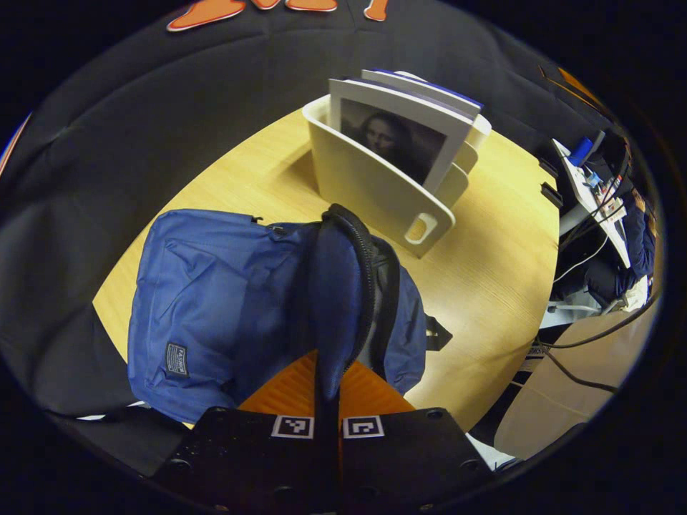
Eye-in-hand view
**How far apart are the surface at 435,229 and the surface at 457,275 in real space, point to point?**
0.135 m

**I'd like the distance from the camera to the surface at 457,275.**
0.362 m

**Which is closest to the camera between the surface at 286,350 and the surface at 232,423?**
the surface at 232,423

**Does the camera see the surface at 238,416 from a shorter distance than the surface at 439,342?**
yes

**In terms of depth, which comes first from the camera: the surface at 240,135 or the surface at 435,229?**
the surface at 435,229

